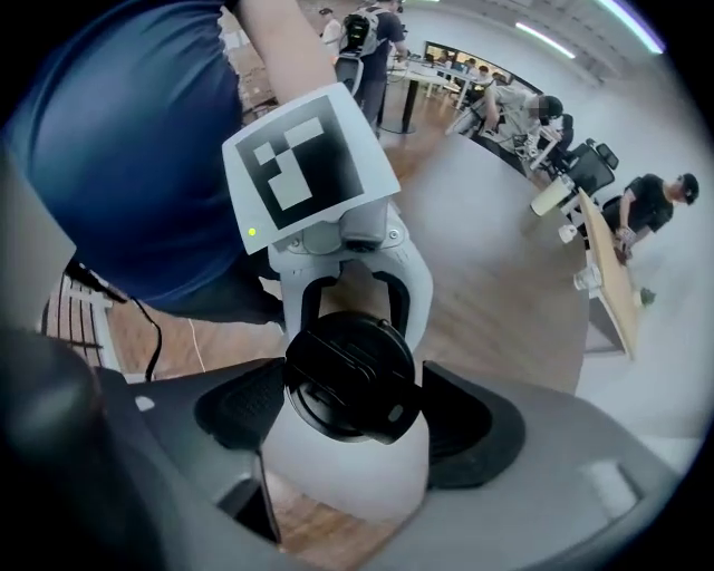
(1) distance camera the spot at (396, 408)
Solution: around 7.4 centimetres
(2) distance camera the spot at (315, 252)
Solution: around 12.4 centimetres
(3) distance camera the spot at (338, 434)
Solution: around 7.2 centimetres
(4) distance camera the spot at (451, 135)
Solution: around 48.9 centimetres
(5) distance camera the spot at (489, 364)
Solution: around 26.3 centimetres
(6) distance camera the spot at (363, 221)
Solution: around 10.6 centimetres
